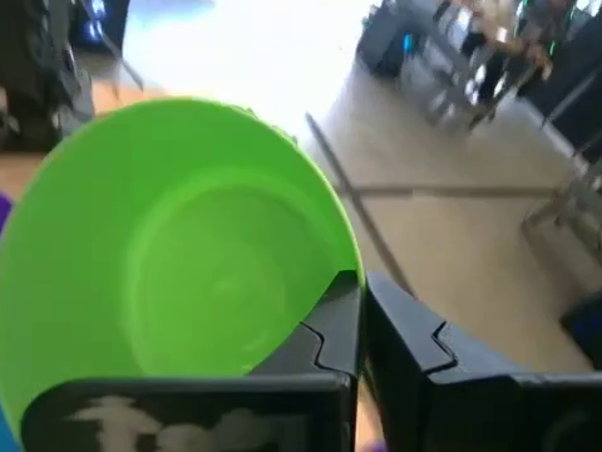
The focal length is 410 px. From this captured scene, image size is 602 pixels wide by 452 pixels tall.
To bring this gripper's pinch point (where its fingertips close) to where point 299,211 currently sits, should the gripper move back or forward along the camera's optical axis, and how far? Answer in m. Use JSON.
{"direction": "forward", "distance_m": 0.037}

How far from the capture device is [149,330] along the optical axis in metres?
0.16

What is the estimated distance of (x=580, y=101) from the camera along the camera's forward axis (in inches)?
168.47

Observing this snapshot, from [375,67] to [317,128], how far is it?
1.20 m

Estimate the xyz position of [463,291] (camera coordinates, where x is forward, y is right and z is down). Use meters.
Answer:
(2.196, 0.895, 0.363)

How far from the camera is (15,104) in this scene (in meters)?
0.55

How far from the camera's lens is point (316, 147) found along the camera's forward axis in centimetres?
248.8

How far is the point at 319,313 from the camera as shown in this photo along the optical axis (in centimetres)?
8.0

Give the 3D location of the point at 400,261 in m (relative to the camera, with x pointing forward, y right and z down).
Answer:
(2.140, 0.529, 0.189)

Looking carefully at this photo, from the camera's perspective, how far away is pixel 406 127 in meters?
3.18

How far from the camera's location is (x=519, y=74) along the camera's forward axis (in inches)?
129.39

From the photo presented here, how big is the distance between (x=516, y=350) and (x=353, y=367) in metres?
2.40

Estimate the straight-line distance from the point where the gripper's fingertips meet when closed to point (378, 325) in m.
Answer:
0.02

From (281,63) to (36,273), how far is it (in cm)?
307.7

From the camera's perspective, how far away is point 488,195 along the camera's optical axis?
3057mm

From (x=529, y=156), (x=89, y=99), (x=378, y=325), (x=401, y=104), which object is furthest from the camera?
(x=529, y=156)

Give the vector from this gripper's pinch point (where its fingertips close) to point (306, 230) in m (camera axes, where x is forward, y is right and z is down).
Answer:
(0.037, -0.017, -0.017)

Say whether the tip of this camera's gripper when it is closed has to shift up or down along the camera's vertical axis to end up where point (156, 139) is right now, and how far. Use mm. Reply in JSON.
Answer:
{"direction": "up", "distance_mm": 46}

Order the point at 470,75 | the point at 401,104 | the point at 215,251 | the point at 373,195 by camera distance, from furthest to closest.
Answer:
the point at 401,104 → the point at 470,75 → the point at 373,195 → the point at 215,251

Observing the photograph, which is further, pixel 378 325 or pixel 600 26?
pixel 600 26

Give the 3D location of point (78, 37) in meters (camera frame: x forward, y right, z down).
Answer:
(1.963, -1.029, -0.875)

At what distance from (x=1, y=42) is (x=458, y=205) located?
2700 millimetres

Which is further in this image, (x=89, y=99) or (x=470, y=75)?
(x=470, y=75)

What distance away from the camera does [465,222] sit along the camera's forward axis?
2665 millimetres

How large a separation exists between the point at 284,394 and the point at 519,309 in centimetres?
265.3

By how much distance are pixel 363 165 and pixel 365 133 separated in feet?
1.26

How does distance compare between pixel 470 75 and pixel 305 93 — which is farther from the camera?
pixel 470 75
